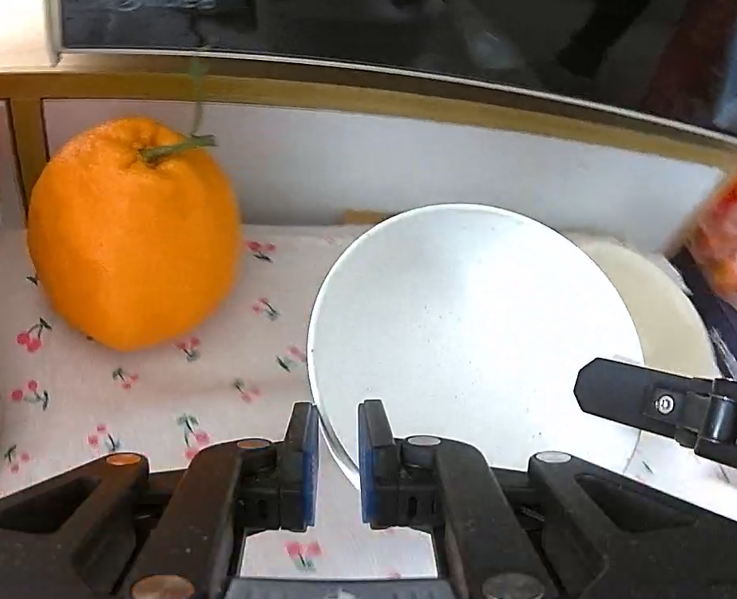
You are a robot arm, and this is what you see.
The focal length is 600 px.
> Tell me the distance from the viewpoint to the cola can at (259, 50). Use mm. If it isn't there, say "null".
null
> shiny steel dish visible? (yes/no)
no
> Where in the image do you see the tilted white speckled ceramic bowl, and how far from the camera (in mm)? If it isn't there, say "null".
(470, 343), 196 mm
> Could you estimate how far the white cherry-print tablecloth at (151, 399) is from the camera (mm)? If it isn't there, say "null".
approx. 238 mm
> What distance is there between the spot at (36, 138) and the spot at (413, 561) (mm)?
approx. 268 mm
